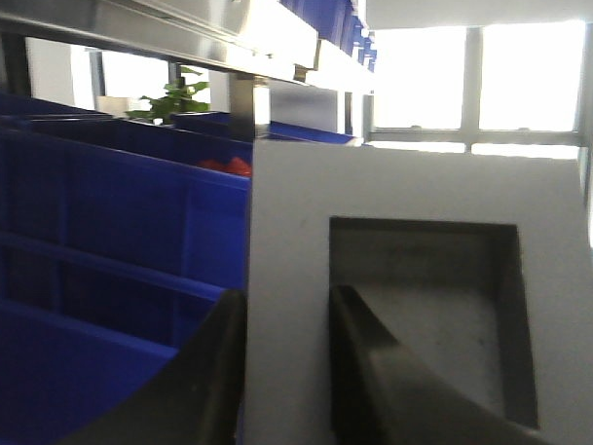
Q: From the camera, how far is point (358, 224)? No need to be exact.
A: Roughly 14 cm.
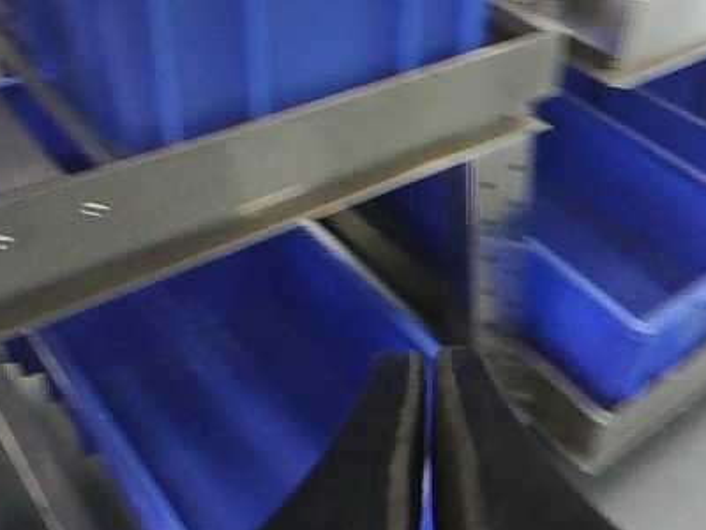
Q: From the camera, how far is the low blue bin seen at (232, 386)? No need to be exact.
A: Roughly 118 cm.
